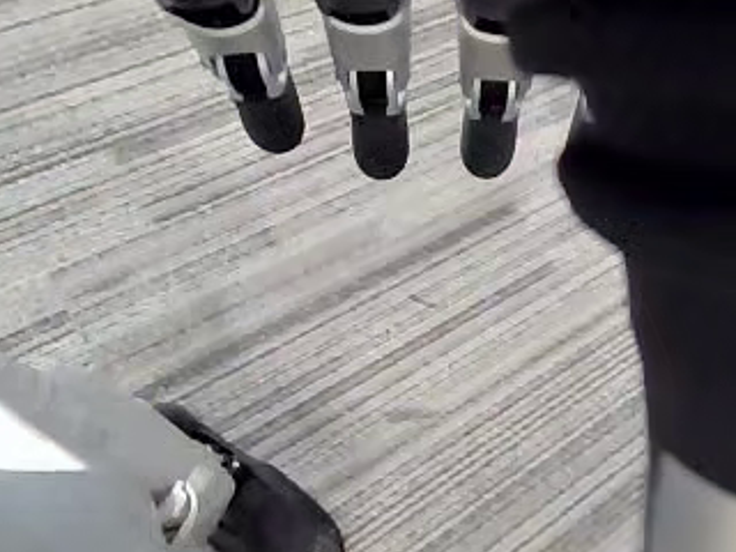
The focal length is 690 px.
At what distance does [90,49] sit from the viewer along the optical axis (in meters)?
0.613

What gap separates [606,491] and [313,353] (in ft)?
0.979

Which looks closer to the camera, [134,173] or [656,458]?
[656,458]

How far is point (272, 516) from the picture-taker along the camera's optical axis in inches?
20.83

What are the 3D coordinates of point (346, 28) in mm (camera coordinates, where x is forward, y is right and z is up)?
(140, -4, 49)

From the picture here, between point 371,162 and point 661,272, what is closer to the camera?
point 661,272

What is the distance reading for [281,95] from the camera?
164 millimetres

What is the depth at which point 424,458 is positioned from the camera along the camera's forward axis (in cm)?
59.6

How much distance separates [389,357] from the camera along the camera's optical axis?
24.00 inches

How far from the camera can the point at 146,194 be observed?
598 millimetres

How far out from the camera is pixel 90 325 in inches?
22.31

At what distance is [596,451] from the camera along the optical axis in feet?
2.066

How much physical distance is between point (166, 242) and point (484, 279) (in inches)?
11.04

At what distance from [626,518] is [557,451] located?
9.0cm

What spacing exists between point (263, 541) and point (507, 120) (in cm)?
44.2

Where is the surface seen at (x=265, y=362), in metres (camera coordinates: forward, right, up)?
(0.587, -0.083, -0.072)

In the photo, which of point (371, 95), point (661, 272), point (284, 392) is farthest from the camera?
point (284, 392)

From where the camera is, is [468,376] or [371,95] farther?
[468,376]

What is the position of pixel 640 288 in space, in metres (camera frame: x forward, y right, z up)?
(0.058, 0.024, -0.001)

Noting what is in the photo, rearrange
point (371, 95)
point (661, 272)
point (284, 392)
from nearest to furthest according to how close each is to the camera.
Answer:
point (661, 272) → point (371, 95) → point (284, 392)

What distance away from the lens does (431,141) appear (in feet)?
2.188

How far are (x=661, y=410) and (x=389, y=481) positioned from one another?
21.73 inches

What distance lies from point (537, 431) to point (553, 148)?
0.285 meters
